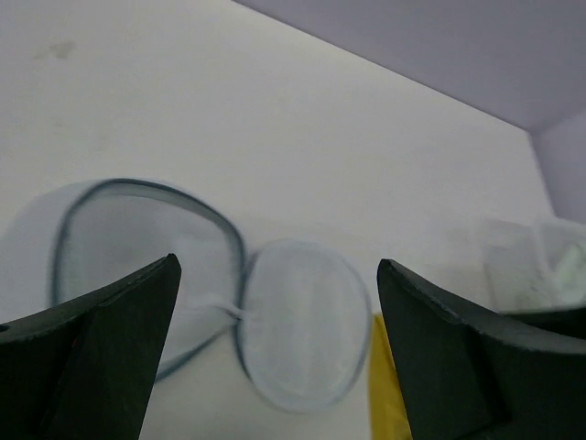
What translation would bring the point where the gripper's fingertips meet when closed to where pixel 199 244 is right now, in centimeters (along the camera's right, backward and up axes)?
(-7.2, -15.1, -0.1)

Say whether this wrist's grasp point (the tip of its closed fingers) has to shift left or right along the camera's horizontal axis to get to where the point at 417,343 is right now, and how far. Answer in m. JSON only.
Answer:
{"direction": "right", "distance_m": 0.042}

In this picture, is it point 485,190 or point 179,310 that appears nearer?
point 179,310

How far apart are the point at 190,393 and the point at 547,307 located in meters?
0.416

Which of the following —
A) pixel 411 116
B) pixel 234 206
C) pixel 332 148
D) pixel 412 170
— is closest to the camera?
pixel 234 206

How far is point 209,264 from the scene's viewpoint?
298mm

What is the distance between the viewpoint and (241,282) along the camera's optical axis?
32.5 cm

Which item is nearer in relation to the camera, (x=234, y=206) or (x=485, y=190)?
(x=234, y=206)

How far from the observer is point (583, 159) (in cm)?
72.1

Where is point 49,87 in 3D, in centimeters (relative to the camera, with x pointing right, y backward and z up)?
(-23.1, -33.9, 12.9)

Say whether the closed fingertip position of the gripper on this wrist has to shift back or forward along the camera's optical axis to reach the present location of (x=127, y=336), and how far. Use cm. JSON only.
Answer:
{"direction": "back", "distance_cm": 4.5}

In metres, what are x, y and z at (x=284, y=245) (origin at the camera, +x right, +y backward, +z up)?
(-0.008, -0.397, -0.025)

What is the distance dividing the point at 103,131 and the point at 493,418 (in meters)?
0.380

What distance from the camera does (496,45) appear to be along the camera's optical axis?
1.842 feet

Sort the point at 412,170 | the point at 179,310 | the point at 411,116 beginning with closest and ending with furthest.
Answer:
1. the point at 179,310
2. the point at 412,170
3. the point at 411,116

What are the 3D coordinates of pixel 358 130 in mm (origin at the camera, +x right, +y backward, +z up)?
(97, -520, 133)

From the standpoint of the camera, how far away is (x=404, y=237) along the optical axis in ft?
1.606

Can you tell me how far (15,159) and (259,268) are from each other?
0.235 metres

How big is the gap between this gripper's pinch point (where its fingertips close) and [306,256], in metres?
0.257

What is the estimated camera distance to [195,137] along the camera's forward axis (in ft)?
1.290

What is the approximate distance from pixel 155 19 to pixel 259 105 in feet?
0.514

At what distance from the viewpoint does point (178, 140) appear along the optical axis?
38.2 centimetres

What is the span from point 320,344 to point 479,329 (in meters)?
0.318

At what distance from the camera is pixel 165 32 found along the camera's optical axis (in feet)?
1.384

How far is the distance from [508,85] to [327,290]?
538 mm

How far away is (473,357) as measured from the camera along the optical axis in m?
0.071

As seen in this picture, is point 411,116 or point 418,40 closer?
point 418,40
